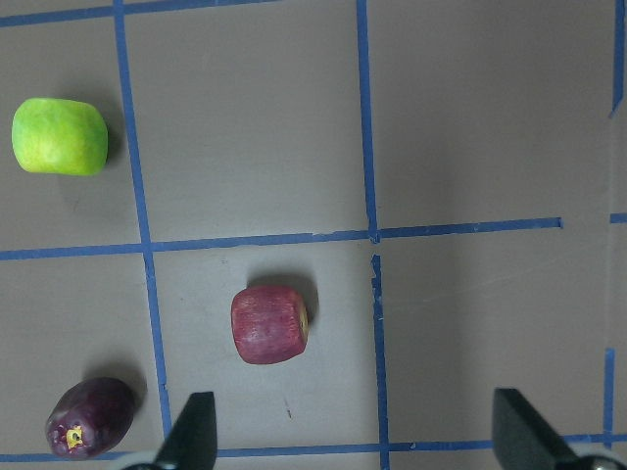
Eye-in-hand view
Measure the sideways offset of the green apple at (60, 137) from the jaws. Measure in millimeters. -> 244 mm to the left, approximately.
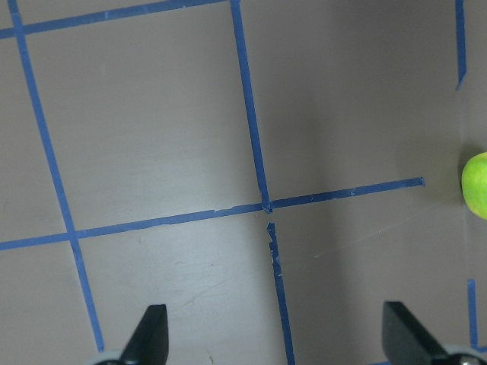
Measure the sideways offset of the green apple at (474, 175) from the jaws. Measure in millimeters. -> 236 mm to the right, approximately.
